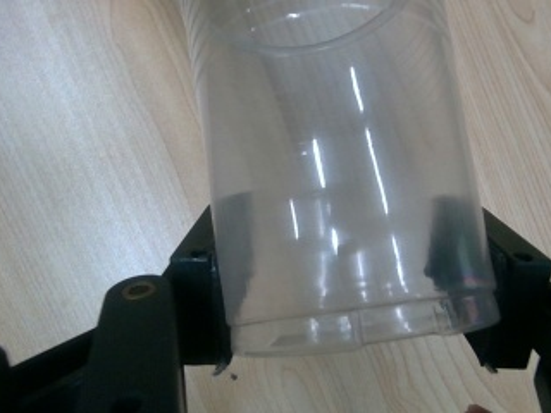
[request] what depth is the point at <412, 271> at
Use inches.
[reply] 3 inches
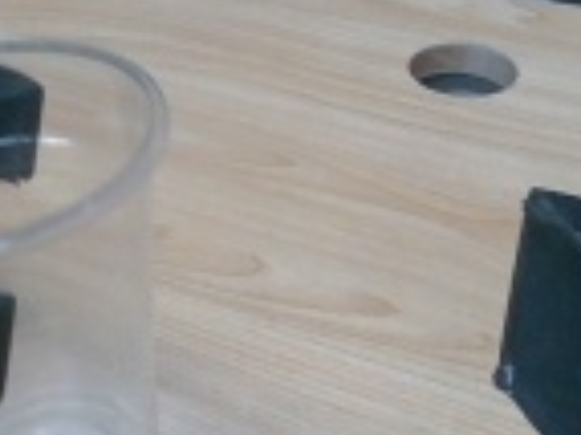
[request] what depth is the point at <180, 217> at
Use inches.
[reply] 14 inches
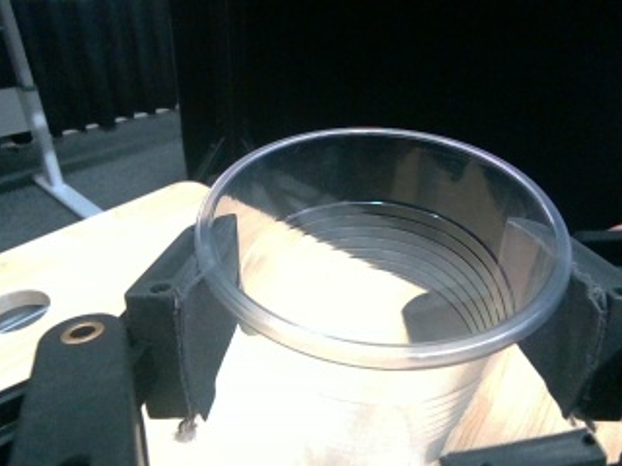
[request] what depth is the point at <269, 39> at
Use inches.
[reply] 51 inches
